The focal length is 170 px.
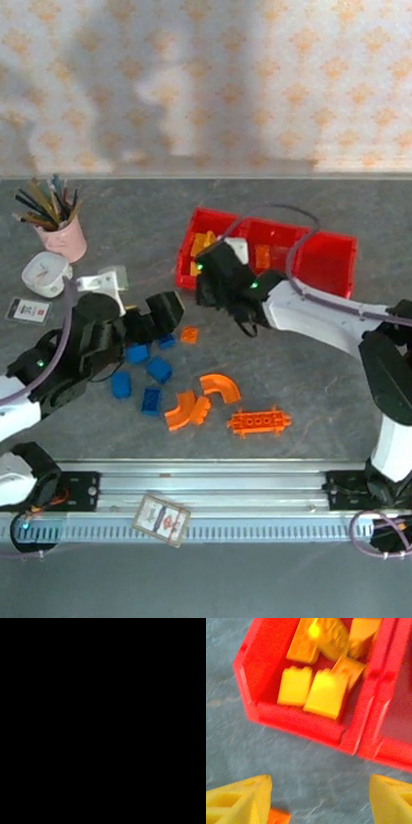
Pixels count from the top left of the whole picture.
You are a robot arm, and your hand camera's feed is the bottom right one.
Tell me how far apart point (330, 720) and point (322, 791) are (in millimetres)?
82

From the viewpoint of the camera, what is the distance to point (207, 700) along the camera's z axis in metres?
0.245

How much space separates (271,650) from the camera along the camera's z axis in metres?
0.175

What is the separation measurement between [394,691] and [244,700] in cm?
16.0

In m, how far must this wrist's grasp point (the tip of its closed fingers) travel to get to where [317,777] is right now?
0.096

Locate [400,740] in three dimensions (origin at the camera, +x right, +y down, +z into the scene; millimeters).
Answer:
(97, 21, 171)

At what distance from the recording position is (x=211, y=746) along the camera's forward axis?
0.226m

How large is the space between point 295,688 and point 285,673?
0.022 m

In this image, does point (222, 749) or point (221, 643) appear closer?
point (222, 749)

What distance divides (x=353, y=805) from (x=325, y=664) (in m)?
0.164

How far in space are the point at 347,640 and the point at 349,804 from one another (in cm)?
18.4

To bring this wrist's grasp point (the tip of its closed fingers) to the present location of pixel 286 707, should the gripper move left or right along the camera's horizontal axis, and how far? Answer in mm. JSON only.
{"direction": "left", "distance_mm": 28}

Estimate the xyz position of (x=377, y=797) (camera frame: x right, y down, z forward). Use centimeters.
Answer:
(3.4, 3.7, 8.0)

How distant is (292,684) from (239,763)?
4.66 inches

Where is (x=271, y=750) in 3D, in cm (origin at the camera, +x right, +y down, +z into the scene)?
(-4.5, 3.5, 20.5)

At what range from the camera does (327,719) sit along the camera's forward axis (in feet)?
0.500

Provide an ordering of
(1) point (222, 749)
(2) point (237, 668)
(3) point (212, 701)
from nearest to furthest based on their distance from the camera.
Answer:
(2) point (237, 668)
(1) point (222, 749)
(3) point (212, 701)

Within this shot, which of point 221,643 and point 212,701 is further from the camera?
point 221,643

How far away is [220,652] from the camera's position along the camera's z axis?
260 mm

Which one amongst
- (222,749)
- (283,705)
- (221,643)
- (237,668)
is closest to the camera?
(237,668)

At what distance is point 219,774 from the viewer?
0.214m

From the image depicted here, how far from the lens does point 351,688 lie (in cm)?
18.6

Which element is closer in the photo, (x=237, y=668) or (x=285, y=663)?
(x=237, y=668)

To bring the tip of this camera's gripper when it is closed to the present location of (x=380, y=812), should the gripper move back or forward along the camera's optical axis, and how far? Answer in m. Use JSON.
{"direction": "back", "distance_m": 0.017}

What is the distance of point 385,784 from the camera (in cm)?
7.5

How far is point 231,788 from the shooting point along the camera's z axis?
2.96 inches

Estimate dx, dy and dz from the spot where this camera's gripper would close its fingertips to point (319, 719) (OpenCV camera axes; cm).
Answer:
(0.3, -3.6, 6.0)
